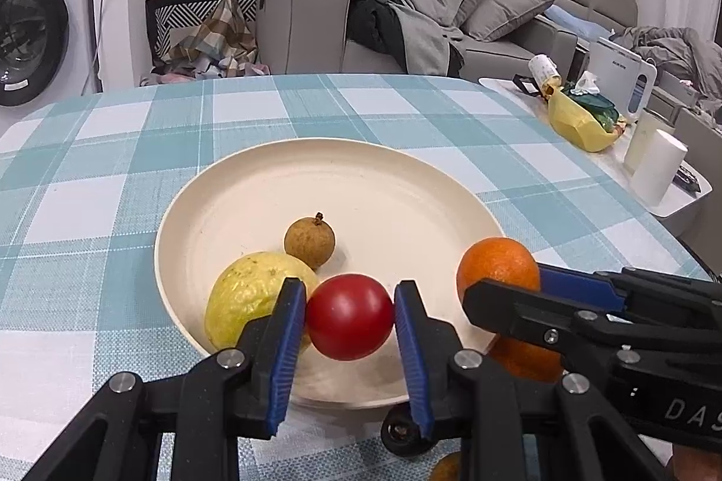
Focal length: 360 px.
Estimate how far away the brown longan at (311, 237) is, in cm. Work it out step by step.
Physical size: about 2.7 cm
Endpoints: (290, 224), (334, 252)
Size in the image = sqrt((334 - 290)^2 + (252 - 224)^2) = 52 px
Depth = focal length * physical size / size in the image = 360 * 2.7 / 52 = 18.7 cm
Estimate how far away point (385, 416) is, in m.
0.139
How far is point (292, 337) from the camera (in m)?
0.095
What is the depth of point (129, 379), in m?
0.064
